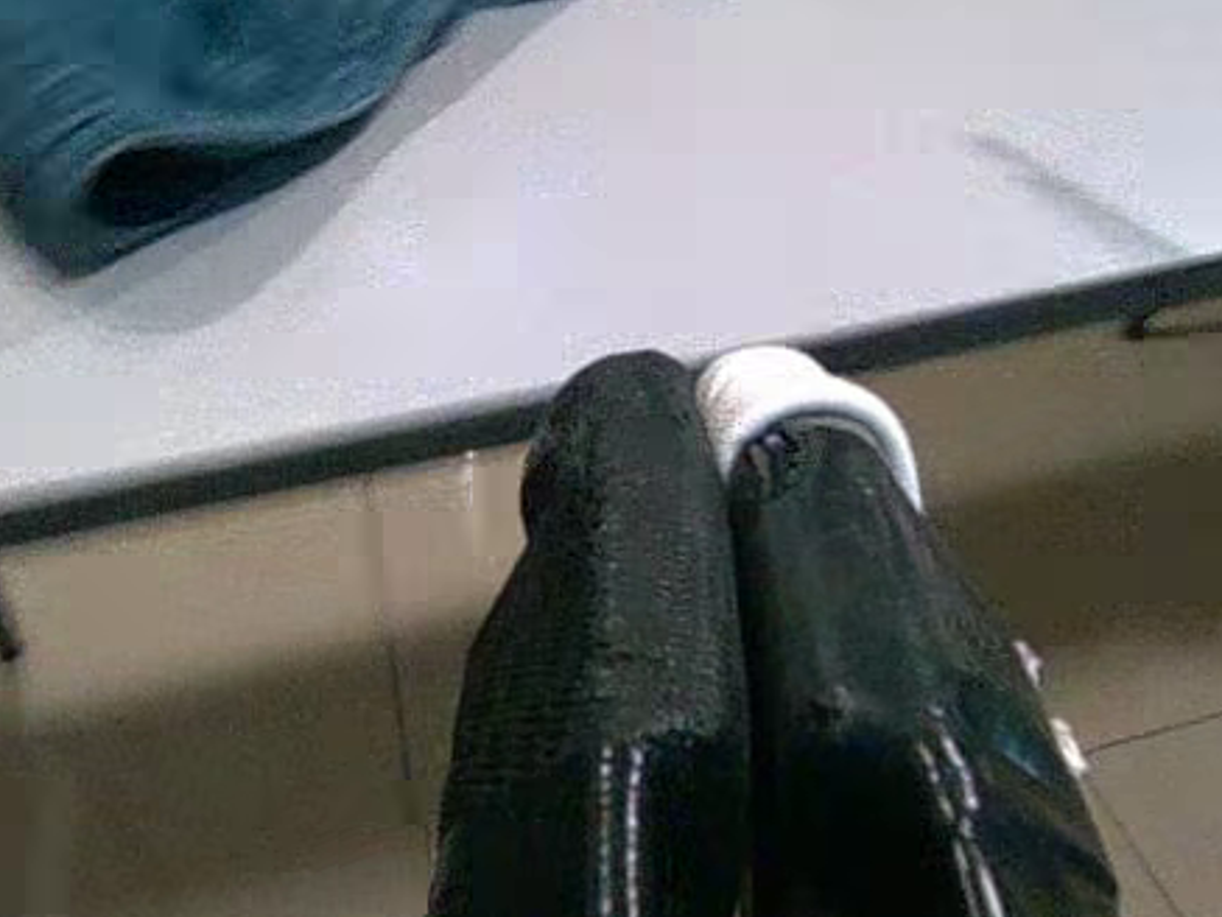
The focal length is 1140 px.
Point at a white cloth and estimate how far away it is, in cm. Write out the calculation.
Pixel: (753, 390)
Opposite edges: (697, 402), (906, 436)
Apparent size = √((906 - 697)² + (436 - 402)²) = 212 px
Physical size ≈ 1.6 cm
Depth = focal length · physical size / apparent size = 1140 · 1.6 / 212 = 8.6 cm
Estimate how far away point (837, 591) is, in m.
0.065
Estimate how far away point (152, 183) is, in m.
0.314
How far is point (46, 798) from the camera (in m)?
0.900
